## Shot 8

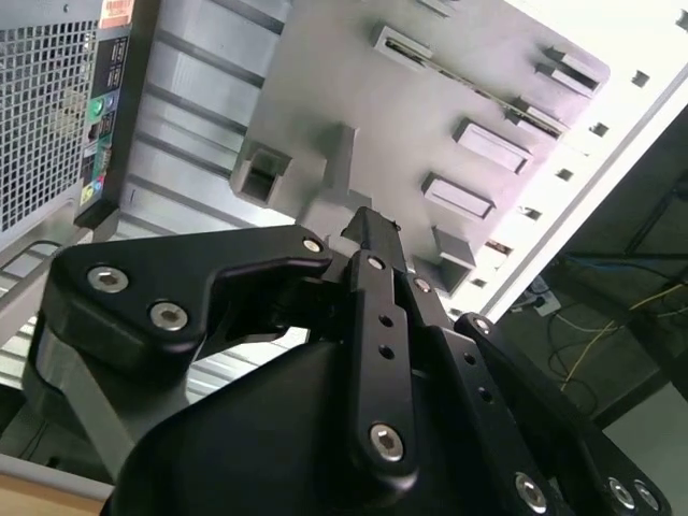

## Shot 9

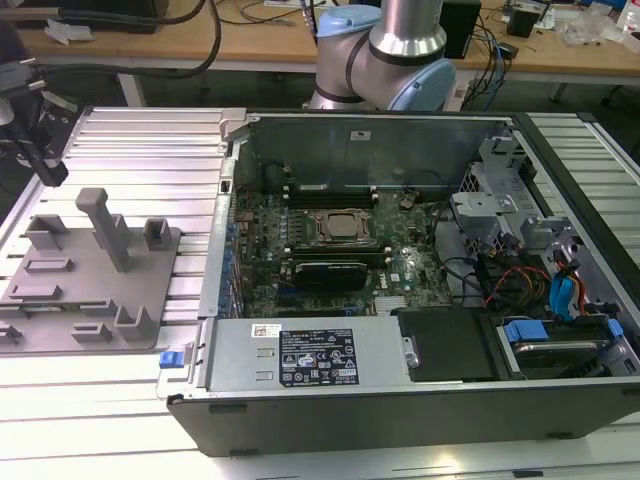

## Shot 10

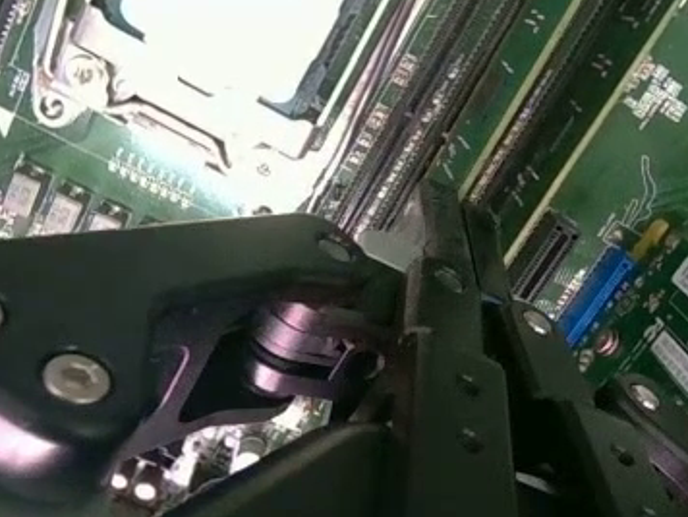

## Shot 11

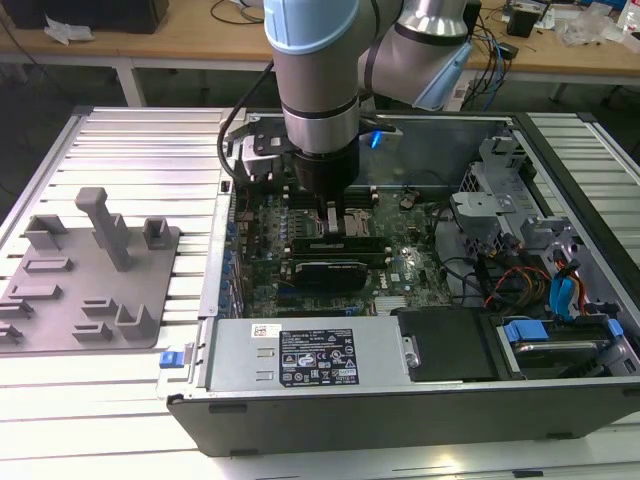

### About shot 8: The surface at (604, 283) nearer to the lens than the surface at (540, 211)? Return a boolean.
false

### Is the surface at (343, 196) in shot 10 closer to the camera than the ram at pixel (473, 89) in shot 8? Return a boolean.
true

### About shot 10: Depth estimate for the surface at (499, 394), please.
97mm

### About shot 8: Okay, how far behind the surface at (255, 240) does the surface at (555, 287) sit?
1241mm

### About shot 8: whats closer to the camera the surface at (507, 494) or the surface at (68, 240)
the surface at (507, 494)

